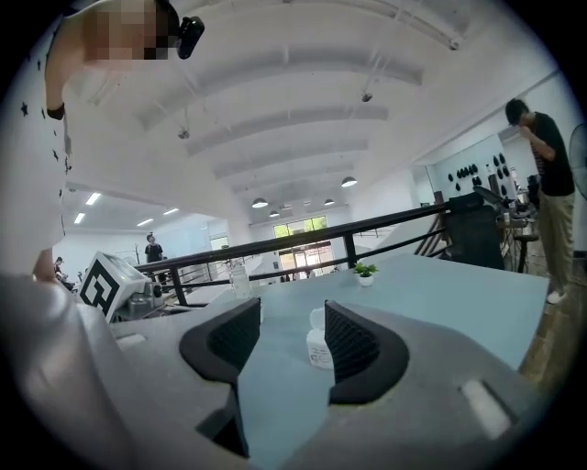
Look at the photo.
**Question:** How much distance separates the camera from the surface at (235, 189)?
**Answer:** 5.31 m.

**Question:** Along the camera's depth axis, how much farther is the surface at (350, 109) than the container near (319, 349)?
**Answer:** 2.41 m.

**Question:** What margin of depth does the surface at (370, 151) have over the surface at (185, 177)?
**Answer:** 1.01 m.

**Question:** distance camera the surface at (241, 355)
**Answer:** 0.07 m.

**Question:** Is the surface at (224, 242) more remote from the camera than the surface at (398, 177)? Answer yes or no.
**Answer:** Yes.

